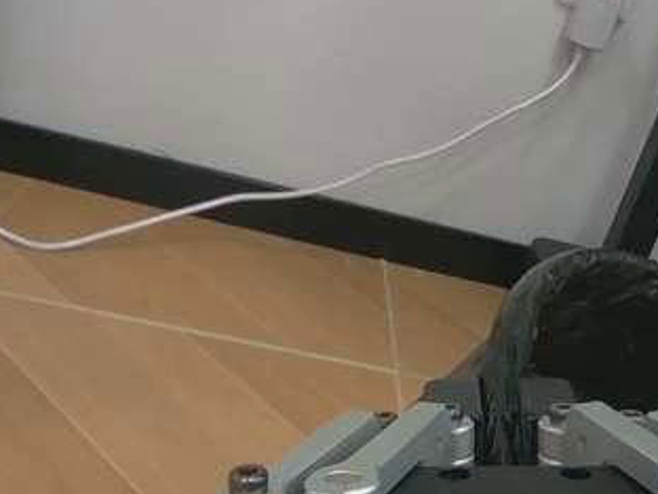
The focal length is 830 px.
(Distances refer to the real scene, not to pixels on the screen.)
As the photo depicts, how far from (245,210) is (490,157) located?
289 millimetres

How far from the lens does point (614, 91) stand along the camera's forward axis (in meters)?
0.913

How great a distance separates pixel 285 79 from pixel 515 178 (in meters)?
0.289

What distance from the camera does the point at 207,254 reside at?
91.6 cm

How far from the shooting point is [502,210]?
980mm

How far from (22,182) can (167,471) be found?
1.496 ft

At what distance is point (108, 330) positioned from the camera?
75.4 cm

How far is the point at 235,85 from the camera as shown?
922 millimetres

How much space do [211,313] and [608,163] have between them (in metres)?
0.487

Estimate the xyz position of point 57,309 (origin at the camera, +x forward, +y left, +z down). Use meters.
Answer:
(0.761, 0.229, 0.053)

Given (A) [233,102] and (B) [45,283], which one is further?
(A) [233,102]

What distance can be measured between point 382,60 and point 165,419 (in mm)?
449

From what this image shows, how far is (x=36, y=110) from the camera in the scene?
94.0cm

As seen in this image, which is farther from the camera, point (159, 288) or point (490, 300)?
point (490, 300)

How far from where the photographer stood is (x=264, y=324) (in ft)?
2.690

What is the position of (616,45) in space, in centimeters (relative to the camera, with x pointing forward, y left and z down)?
(88.9, -32.3, -22.6)

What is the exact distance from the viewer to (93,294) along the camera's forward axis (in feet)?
2.607

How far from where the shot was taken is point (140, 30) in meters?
0.898

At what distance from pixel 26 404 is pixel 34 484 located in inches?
3.21

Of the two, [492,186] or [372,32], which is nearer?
[372,32]

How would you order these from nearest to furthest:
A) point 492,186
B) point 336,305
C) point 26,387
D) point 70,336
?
point 26,387
point 70,336
point 336,305
point 492,186

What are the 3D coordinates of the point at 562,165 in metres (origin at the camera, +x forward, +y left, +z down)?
(0.954, -0.276, -0.095)

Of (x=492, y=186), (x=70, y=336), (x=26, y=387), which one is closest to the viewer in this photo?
(x=26, y=387)
